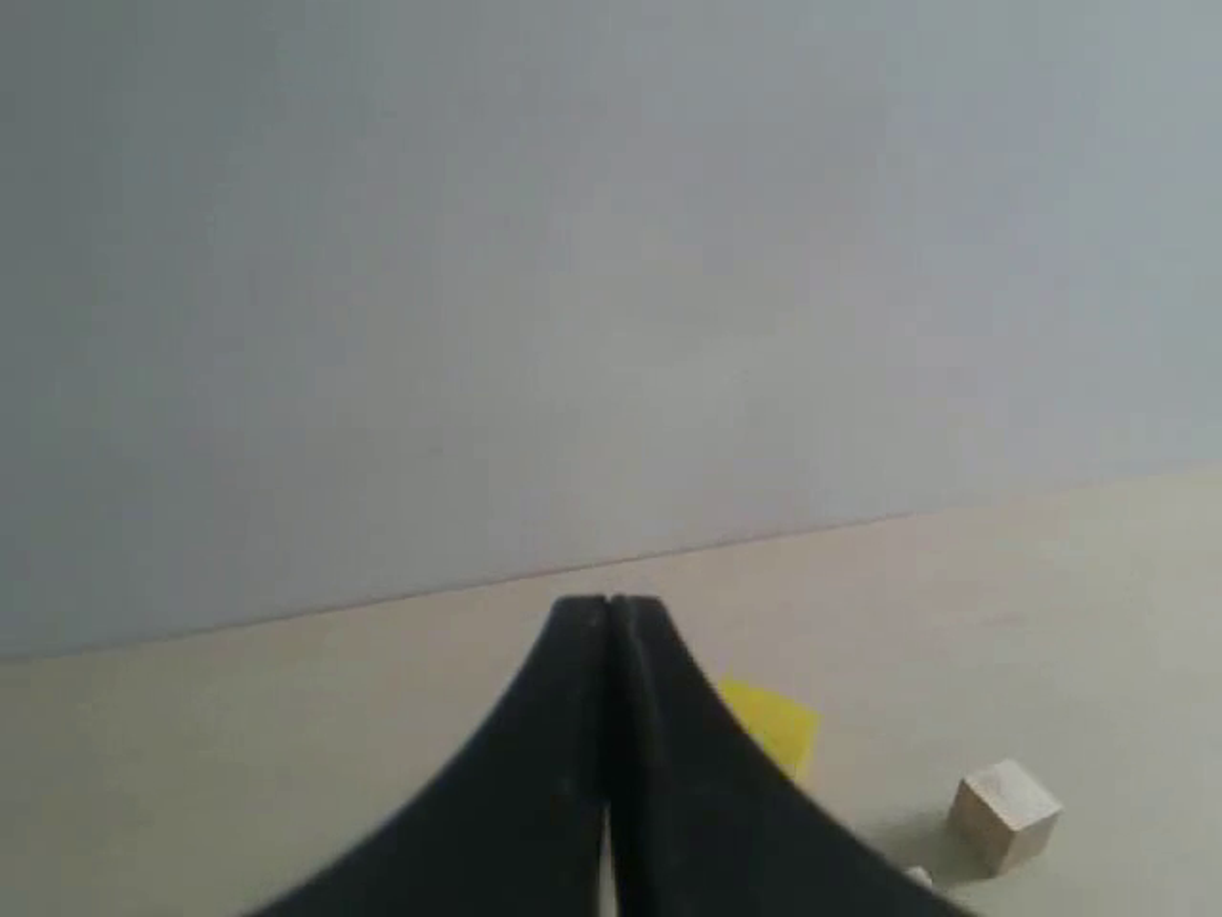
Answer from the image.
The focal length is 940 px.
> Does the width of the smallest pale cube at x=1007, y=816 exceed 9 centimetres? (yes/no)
no
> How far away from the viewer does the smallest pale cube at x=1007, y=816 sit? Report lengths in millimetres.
Its depth is about 525 millimetres.
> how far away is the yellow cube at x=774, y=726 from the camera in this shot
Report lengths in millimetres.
About 539 millimetres.
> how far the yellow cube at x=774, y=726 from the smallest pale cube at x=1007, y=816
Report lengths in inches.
It comes to 5.3 inches.
